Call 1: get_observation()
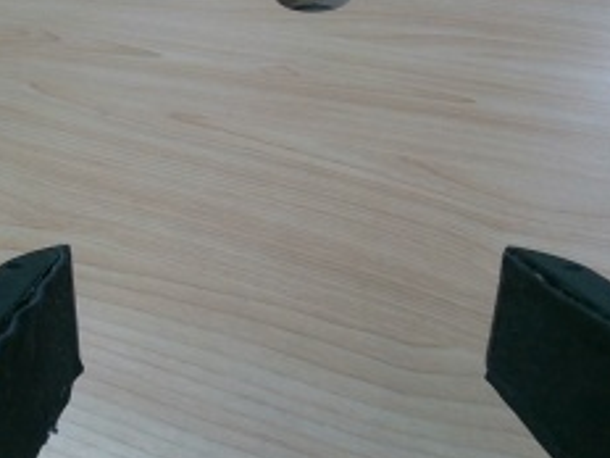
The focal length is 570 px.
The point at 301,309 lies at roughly 204 mm from the camera.
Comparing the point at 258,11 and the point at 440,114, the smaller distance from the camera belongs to the point at 440,114.
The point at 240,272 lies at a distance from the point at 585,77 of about 218 mm.
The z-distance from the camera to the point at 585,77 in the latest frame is 316 mm.
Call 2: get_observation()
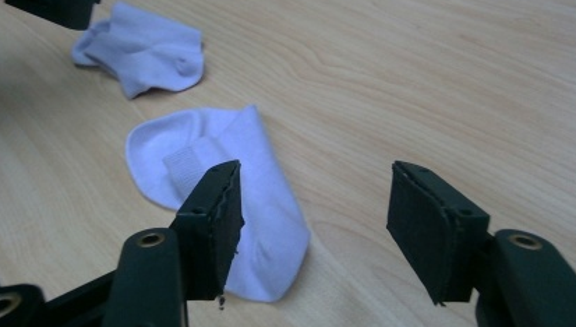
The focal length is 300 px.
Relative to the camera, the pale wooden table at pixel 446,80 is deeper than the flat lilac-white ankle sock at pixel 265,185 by 67 mm.
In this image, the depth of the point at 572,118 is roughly 204 mm.
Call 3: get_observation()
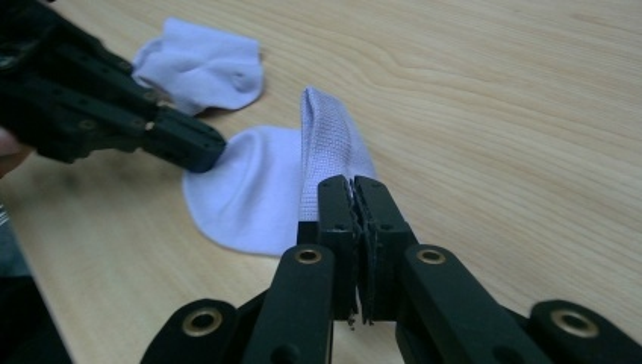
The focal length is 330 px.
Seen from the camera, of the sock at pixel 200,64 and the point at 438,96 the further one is the sock at pixel 200,64.
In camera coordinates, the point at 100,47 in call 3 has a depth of 178 mm.
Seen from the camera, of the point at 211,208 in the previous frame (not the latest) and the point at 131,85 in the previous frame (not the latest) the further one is the point at 131,85 in the previous frame (not the latest).
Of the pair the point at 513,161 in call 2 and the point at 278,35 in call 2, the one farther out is the point at 278,35 in call 2.
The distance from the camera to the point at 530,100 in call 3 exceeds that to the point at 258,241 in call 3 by 27 mm.
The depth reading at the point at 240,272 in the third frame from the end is 215 mm.
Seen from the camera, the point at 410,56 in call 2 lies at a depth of 251 mm.
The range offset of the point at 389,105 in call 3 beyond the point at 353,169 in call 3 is 74 mm.
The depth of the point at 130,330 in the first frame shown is 194 mm.
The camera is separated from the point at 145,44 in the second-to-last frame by 255 mm.
